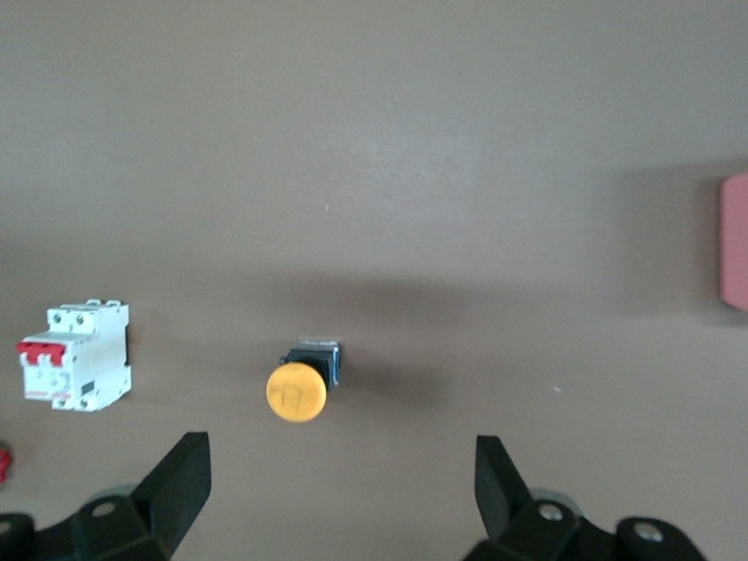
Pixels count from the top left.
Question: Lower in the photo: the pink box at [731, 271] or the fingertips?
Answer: the fingertips

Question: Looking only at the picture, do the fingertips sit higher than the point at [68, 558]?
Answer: yes

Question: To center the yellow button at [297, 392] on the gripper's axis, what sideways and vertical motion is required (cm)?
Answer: left by 3.9 cm, then down by 2.5 cm

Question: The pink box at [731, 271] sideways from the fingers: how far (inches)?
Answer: right by 10.5 in

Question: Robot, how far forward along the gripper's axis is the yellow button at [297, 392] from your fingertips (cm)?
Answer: 12.5 cm

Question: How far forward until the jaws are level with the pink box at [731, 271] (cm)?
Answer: 16.3 cm

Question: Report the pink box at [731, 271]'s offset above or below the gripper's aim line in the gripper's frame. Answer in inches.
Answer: up by 1.9 in

